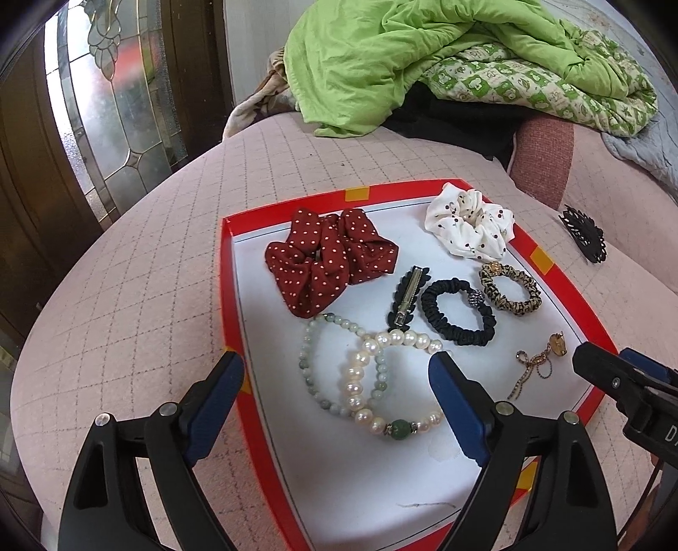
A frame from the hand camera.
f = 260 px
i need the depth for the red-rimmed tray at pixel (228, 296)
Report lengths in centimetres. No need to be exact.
16
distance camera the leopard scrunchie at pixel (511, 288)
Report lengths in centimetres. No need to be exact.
19
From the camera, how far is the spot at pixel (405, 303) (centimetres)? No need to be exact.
17
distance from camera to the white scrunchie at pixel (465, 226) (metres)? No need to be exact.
0.20
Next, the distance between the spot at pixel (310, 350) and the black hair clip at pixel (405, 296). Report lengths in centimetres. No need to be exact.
7
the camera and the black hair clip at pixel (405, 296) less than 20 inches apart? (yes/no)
yes
